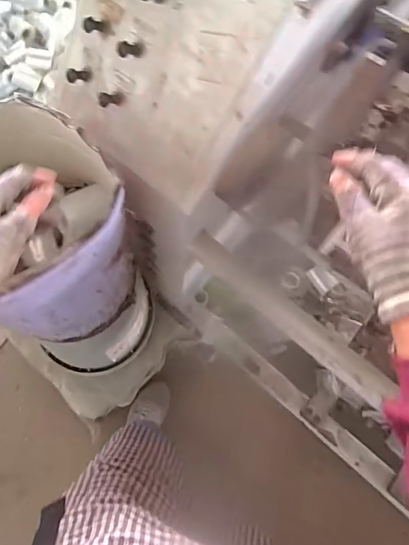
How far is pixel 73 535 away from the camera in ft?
1.697

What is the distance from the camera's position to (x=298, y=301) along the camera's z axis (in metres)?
1.436

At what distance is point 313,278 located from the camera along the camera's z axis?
141.4 centimetres

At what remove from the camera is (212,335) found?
1.254 meters

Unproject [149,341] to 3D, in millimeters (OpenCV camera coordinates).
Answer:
(-149, 170, 1195)

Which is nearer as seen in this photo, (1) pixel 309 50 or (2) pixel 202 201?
(1) pixel 309 50

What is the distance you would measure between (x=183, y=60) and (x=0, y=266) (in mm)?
378

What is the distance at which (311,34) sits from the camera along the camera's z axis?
524 mm

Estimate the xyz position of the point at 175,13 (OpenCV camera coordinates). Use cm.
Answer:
(-3.9, -34.5, 55.0)

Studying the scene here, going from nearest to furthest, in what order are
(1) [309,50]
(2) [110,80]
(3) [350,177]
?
(3) [350,177] → (1) [309,50] → (2) [110,80]

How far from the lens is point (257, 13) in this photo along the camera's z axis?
51.4 cm

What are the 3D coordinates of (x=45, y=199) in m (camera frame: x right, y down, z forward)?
(-0.153, -0.071, 0.410)

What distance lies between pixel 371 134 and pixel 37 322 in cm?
62.0

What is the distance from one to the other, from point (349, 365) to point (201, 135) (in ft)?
1.385

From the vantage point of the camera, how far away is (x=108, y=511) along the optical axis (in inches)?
21.52

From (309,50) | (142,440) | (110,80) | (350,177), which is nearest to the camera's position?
(350,177)

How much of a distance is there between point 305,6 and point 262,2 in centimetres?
5.3

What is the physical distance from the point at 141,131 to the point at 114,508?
0.485 m

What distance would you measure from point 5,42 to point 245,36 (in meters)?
1.216

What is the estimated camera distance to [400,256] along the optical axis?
36.1 cm

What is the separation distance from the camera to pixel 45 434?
1272 mm

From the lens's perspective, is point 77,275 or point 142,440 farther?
point 142,440
